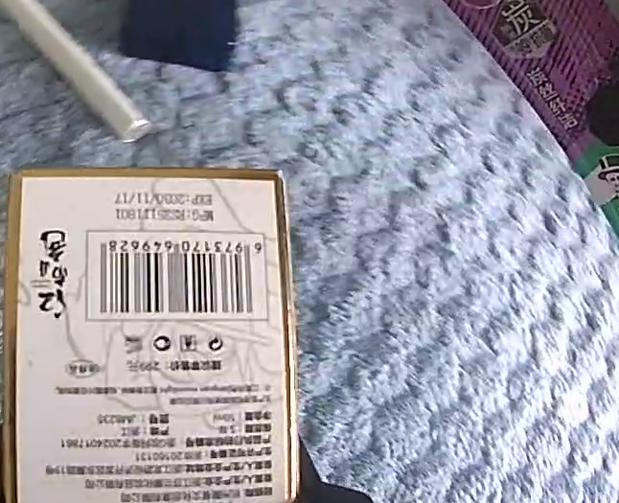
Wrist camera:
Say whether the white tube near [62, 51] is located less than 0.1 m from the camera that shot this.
nope
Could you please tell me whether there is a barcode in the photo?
Yes, there is.
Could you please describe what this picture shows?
A white box with gold edges and upside-down printing is held over a fluffy light blue fabric, with a white stick-like object, a dark blue item and purple packaging near the edges.
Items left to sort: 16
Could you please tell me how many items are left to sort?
16 items
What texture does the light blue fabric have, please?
Fluffy, with a bumpy raised pattern
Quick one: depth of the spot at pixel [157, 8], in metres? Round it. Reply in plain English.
The spot at pixel [157, 8] has a depth from the camera of 0.24 m.
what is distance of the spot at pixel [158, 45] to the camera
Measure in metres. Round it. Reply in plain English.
Looking through the camera, the spot at pixel [158, 45] is about 0.23 m away.
